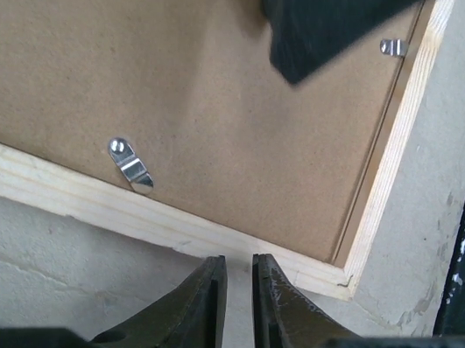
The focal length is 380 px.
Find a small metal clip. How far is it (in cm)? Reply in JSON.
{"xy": [132, 167], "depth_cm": 13.8}
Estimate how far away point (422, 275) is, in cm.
24.9
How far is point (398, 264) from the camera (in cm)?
23.6
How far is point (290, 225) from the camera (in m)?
0.18
